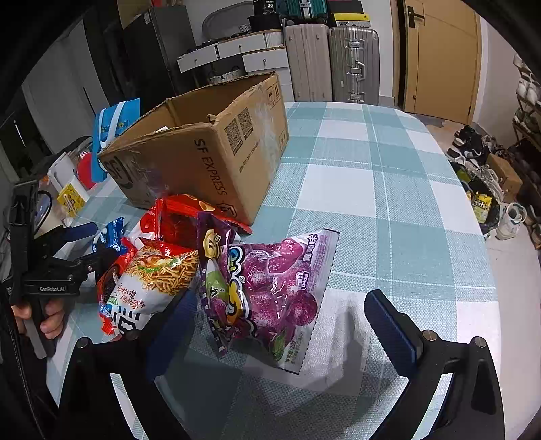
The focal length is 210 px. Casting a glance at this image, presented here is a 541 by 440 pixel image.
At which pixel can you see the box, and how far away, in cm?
(210, 152), 12.1 cm

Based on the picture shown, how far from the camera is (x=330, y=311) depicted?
0.422 ft

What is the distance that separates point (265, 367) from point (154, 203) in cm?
20.9

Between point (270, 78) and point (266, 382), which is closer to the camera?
point (266, 382)

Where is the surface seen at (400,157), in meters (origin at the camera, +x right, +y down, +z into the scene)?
(0.154, -0.099, 0.222)

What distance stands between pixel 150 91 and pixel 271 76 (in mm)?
2420

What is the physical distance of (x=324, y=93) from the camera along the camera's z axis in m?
1.32

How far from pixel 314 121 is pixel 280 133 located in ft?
0.43

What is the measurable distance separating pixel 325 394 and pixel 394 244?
0.402 ft

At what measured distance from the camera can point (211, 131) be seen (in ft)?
0.35

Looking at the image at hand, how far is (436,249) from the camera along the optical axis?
0.458 feet

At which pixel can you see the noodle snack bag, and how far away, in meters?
[152, 281], 0.098 meters

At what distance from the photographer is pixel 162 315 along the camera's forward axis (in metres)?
0.08

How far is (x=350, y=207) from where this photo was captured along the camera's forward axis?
0.18 meters

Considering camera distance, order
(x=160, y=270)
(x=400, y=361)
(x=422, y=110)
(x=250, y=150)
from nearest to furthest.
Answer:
(x=400, y=361) → (x=160, y=270) → (x=250, y=150) → (x=422, y=110)

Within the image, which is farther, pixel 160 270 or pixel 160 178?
pixel 160 178

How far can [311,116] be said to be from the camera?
32.6 centimetres

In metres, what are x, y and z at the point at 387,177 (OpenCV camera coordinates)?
(0.118, -0.063, 0.200)

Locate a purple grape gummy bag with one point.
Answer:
(270, 290)

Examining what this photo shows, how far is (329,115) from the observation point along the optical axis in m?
0.32

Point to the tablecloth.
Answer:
(388, 202)
